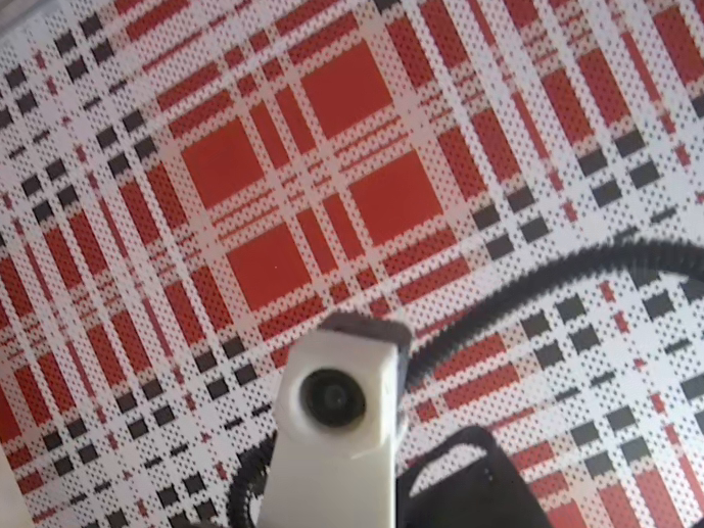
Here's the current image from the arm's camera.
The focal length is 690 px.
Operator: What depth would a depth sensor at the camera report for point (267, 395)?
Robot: roughly 0.731 metres
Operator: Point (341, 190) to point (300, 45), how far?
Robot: roughly 0.144 metres
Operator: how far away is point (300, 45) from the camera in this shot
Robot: roughly 0.762 metres
